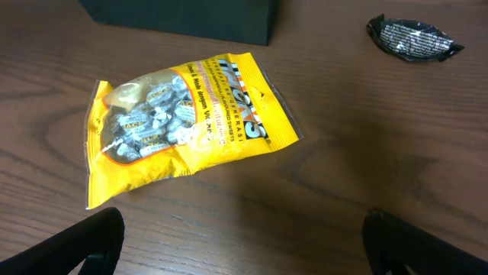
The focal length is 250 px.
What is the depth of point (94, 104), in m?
0.20
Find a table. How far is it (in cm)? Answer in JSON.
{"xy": [344, 176], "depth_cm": 20.1}
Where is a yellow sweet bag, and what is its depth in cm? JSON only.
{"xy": [183, 121], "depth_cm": 18.9}
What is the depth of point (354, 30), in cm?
25.7
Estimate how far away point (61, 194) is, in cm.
20.9
